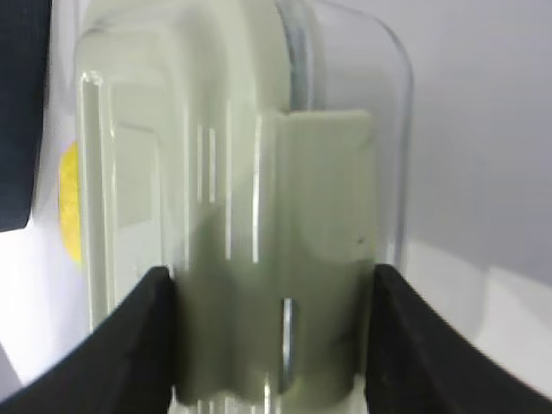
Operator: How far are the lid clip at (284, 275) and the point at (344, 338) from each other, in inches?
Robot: 0.7 in.
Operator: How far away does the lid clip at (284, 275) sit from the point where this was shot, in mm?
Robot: 96 mm.
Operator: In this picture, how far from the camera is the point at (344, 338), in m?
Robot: 0.104 m.
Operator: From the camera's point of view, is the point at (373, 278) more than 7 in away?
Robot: Nope.
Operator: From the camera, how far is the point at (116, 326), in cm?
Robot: 9.3 cm.
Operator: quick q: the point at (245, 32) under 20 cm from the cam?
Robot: Yep.
